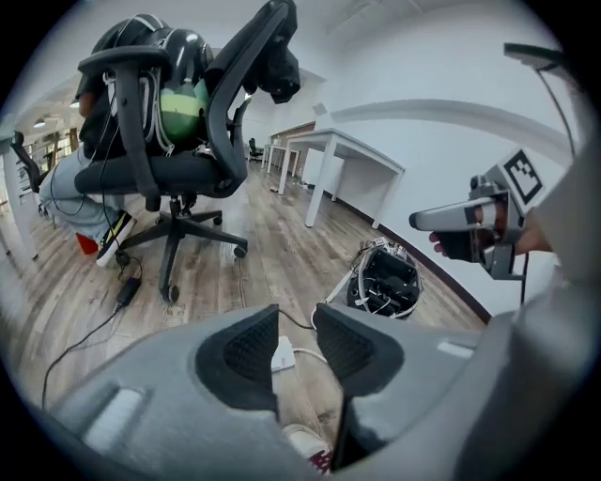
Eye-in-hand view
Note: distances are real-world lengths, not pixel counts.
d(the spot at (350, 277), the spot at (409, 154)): 145 centimeters
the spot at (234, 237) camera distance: 62 centimeters
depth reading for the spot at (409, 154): 113 centimeters
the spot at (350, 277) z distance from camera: 72 centimeters
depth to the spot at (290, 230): 104 centimeters
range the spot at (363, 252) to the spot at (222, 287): 79 centimeters
